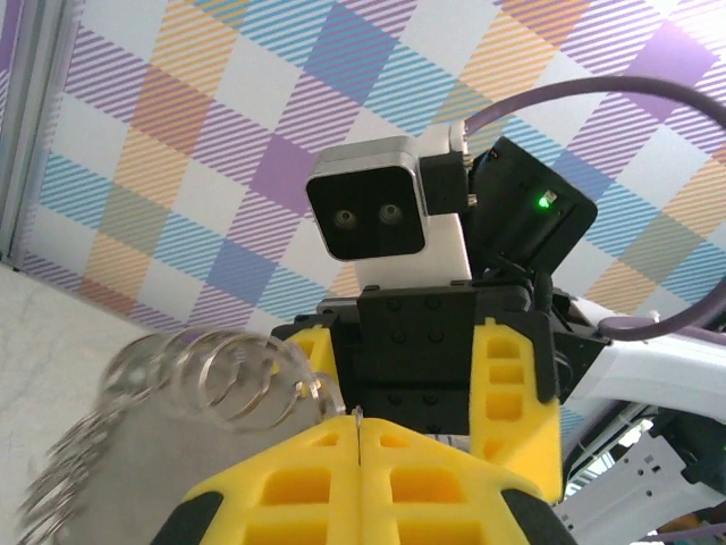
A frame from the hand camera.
Question: How far off is pixel <199, 64> from whoever took this picture? Roughly is fine. Say it as you would aloud.
Answer: Five hundred sixty-two millimetres.

Question: What depth would a depth sensor at the camera report for pixel <439, 166>? Roughly is fine. Say it as you would aloud.
Answer: One hundred sixty-one millimetres.

Question: I'm trying to figure out if pixel <436, 505> or pixel <386, 31> is closer to the camera. Which?
Answer: Pixel <436, 505>.

